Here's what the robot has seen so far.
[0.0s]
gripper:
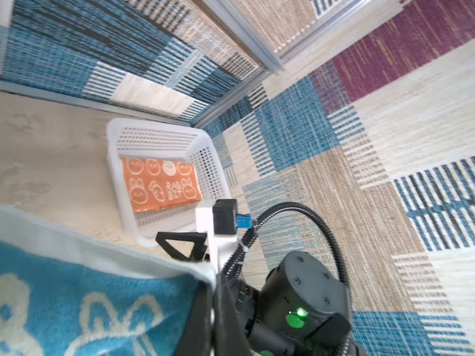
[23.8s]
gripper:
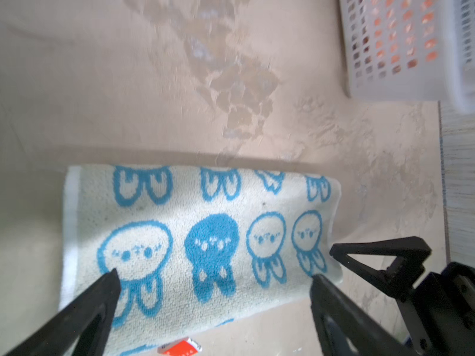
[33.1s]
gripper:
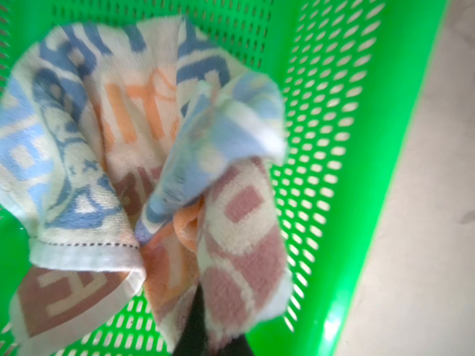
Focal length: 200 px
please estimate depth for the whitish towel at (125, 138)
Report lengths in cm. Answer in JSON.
{"answer_cm": 14.5}

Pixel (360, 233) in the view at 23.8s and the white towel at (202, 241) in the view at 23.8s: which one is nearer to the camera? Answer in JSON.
{"answer": "white towel at (202, 241) in the view at 23.8s"}

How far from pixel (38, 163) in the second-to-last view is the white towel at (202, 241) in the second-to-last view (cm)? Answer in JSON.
{"answer_cm": 12.4}

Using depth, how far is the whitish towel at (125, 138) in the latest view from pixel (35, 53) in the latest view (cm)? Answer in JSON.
{"answer_cm": 8.4}

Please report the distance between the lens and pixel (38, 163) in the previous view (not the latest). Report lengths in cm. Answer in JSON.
{"answer_cm": 11.4}

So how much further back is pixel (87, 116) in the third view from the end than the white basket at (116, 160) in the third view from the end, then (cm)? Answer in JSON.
{"answer_cm": 8.1}

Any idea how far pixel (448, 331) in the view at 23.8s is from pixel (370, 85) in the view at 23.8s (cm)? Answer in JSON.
{"answer_cm": 23.4}

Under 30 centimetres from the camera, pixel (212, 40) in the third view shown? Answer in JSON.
{"answer": true}

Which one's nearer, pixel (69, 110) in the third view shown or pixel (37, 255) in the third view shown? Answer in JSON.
{"answer": "pixel (37, 255) in the third view shown"}

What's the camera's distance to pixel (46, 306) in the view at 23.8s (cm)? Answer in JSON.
{"answer_cm": 11.9}

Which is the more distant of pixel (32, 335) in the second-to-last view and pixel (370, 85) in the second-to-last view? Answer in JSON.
{"answer": "pixel (370, 85) in the second-to-last view"}

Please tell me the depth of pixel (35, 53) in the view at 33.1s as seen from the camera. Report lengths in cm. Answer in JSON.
{"answer_cm": 12.6}

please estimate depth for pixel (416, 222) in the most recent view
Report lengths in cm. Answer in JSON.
{"answer_cm": 24.3}

